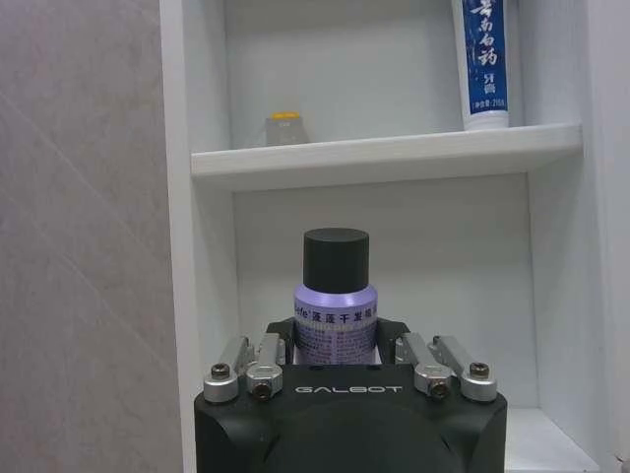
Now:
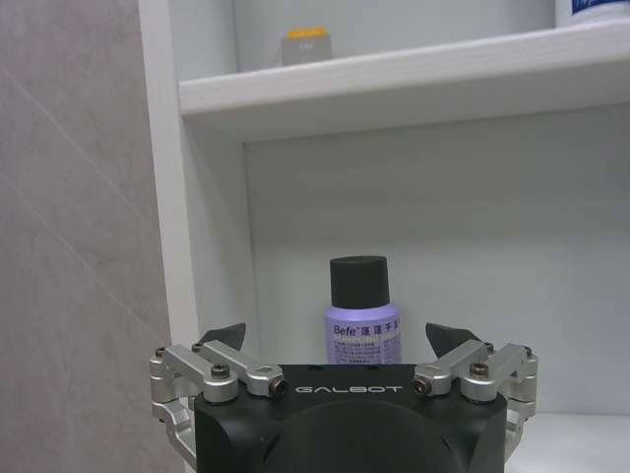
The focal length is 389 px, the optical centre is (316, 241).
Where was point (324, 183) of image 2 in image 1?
[297, 226]
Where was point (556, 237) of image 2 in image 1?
[473, 271]
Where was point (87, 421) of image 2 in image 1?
[84, 427]
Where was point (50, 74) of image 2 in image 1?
[73, 130]
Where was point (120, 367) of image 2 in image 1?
[118, 377]
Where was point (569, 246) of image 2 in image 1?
[482, 278]
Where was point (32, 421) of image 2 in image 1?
[32, 429]
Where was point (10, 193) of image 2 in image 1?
[29, 226]
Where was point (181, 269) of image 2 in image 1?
[187, 291]
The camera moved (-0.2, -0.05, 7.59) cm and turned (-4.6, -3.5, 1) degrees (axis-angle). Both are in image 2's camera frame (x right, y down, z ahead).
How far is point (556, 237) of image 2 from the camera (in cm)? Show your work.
Match in image 1: (473, 271)
Lens distortion: small
Without the rotation = (473, 271) rotated by (4.6, 3.5, -1) degrees = (501, 237)
Shift in x = 501 - 556 = -55 px
Pixels from centre = 501 - 316 = 185 px
Depth = (focal length × move right - pixels from centre × move ahead) / shift = (389 × (-0.2) - 185 × 7.59) / (-55) = (-77.8 - 1404.15) / (-55) = -1481.95 / (-55) = 26.9 cm
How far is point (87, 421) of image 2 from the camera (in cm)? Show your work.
Match in image 1: (84, 427)
Lens distortion: small
Without the rotation = (84, 427) rotated by (4.6, 3.5, -1) degrees = (125, 388)
Shift in x = 125 - 87 = 38 px
Pixels from centre = 125 - 316 = -191 px
Depth = (focal length × move right - pixels from centre × move ahead) / shift = (389 × (-0.2) - (-191) × 7.59) / 38 = (-77.8 - (-1449.69)) / 38 = 1371.89 / 38 = 36.1 cm
